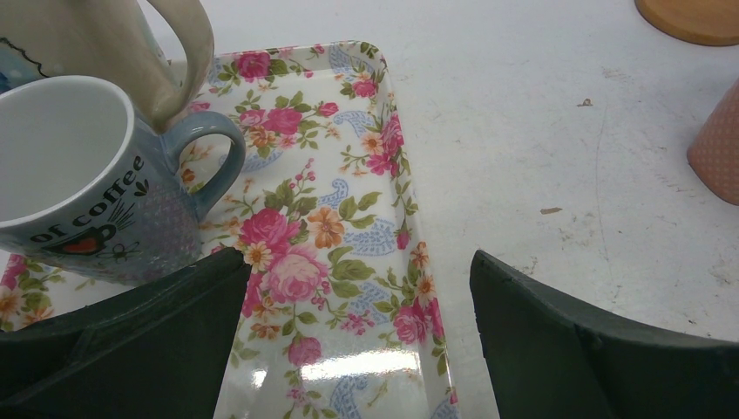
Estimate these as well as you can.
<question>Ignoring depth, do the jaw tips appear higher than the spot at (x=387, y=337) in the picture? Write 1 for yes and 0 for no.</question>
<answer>1</answer>
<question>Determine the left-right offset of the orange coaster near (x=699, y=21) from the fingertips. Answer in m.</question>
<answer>0.252 m to the right</answer>
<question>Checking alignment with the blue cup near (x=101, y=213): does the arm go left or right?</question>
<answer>left</answer>
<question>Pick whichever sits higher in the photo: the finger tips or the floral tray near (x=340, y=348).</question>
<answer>the finger tips</answer>
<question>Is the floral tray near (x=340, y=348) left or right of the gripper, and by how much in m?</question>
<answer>0.008 m to the left</answer>
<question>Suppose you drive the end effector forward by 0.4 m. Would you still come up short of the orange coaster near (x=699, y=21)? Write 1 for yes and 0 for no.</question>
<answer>0</answer>
